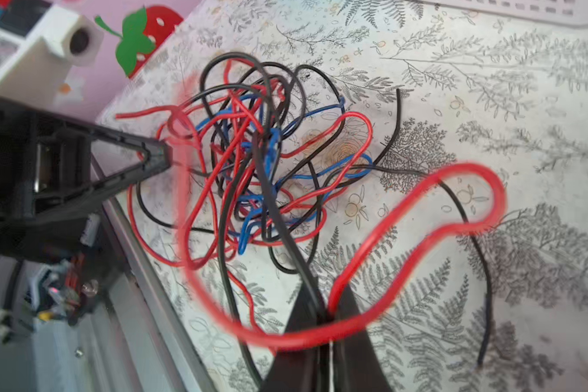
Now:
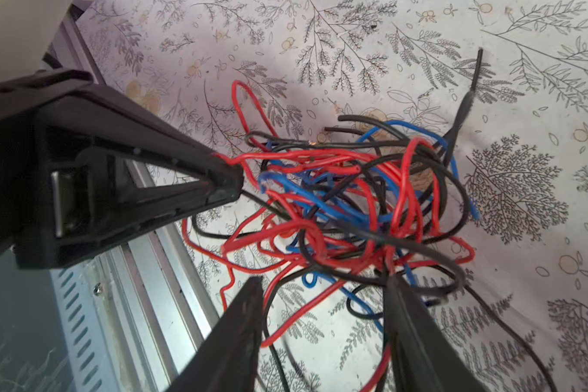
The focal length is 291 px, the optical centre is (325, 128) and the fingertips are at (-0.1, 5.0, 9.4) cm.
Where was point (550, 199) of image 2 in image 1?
[442, 154]
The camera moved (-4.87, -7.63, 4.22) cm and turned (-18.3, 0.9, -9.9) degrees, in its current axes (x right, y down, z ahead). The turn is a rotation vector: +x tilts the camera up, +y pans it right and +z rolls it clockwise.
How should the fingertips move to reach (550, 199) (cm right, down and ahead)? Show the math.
In image 1: (442, 154)
Lens distortion: small
Without the rotation = (442, 154) rotated by (18.3, -0.9, 9.9) degrees = (440, 80)
Shift in y = 80 - 199 = -119 px
Pixels from centre = 80 - 128 = -48 px
Depth = (focal length * move down - pixels from centre * move ahead) / shift = (291 * (-7.63) - (-48) * 4.22) / (-119) = (-2220.33 - (-202.56)) / (-119) = -2017.77 / (-119) = 17.0 cm
Right of the camera ~ 13.2 cm
Down from the camera ~ 3.9 cm
Offset = (right, down, depth) - fingertips = (13.2, 3.9, 17.0) - (-0.1, 5.0, 9.4) = (13.3, -1.1, 7.6) cm
If I closed now, would that point be between the fingertips? no
